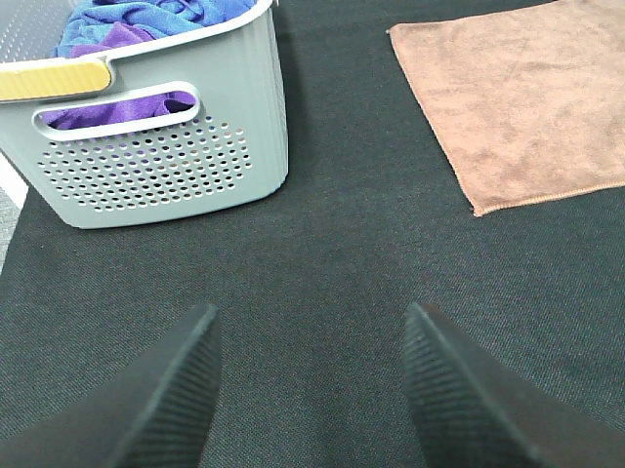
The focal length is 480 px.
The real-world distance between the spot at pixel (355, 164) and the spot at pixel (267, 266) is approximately 14.8cm.
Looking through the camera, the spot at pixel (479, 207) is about 44.7cm away.
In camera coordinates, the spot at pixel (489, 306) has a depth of 38.2cm.
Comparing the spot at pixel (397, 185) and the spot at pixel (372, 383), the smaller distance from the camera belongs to the spot at pixel (372, 383).
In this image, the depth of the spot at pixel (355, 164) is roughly 49.6cm.
